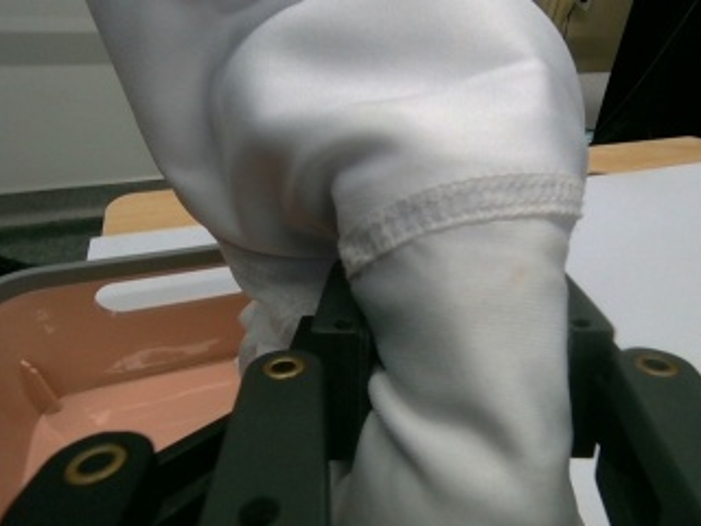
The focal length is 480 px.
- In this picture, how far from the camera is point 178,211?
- 18.3 inches
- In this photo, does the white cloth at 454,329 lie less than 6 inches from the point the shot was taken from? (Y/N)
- Y
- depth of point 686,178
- 20.9 inches
